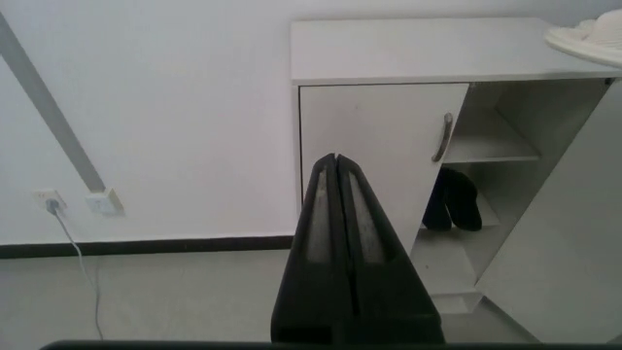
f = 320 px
(1) Which is nearest the camera out of pixel (419, 80) and the shelf at (491, 151)?
Solution: Pixel (419, 80).
(2) farther from camera: pixel (379, 23) or pixel (179, 223)?
Solution: Pixel (179, 223).
(3) Give the depth of pixel (117, 332) relative to the camera. A rough figure will do. Write numbers in words.
Solution: Nine hundred fifty-eight millimetres.
(4) What distance separates pixel (432, 128) from the camera? A rough figure will do. Write numbers in words.
Solution: Five hundred nineteen millimetres.
(5) What's the camera's distance to pixel (247, 92)? A rough figure will do. Write numbers in words.
Solution: Seven hundred seventy-two millimetres.
(6) Is distance camera to pixel (147, 100) smaller than 1900 millimetres? Write 1 for yes and 0 for no.
Solution: 1
